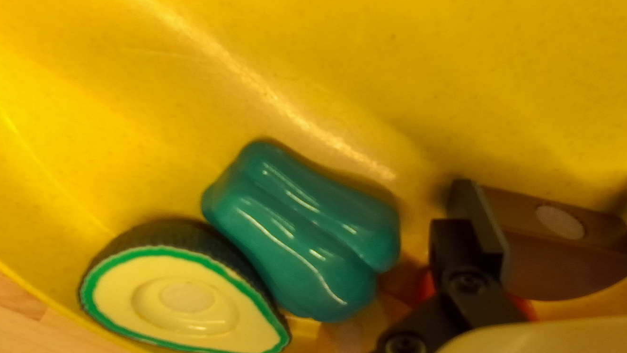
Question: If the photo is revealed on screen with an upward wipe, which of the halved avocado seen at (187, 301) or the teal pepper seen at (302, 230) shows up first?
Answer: the halved avocado

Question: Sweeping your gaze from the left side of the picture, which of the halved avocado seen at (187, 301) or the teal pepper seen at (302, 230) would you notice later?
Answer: the teal pepper

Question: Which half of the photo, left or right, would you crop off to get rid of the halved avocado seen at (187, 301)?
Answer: left

